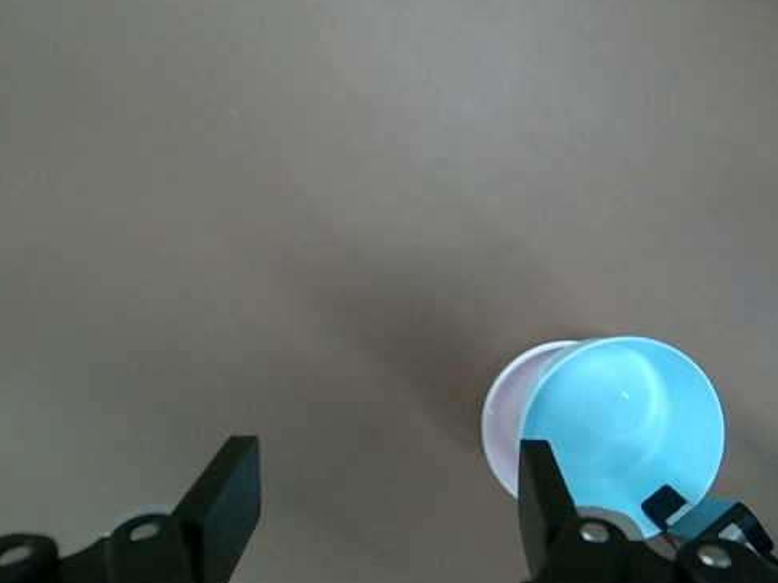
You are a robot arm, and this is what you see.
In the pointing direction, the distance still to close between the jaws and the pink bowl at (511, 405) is 272 mm.
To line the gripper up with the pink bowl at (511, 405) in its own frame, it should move 70 mm to the right and 88 mm down.
